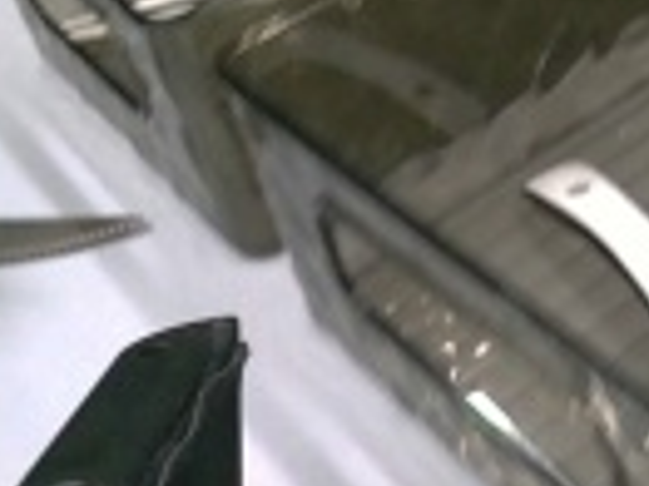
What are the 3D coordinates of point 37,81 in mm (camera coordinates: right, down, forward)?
(-98, -55, 385)

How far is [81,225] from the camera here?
0.318 meters

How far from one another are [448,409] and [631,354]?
5.0 centimetres

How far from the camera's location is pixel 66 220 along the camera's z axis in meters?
0.320

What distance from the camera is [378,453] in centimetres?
23.7

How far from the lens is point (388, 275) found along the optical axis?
0.217 m

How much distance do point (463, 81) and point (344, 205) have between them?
0.313 ft

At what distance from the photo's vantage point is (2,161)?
0.355 metres

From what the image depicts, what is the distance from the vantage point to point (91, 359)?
0.923 feet

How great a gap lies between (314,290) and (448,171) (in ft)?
0.207

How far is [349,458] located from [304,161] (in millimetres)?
73

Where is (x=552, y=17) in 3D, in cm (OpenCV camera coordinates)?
(6.1, -6.0, 28.8)

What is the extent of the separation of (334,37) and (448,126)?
1.81 inches

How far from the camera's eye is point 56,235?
1.044ft

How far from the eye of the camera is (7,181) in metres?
0.348

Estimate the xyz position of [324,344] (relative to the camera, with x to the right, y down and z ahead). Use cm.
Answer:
(0.0, 2.5, 26.5)

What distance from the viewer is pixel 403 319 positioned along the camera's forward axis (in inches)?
8.64
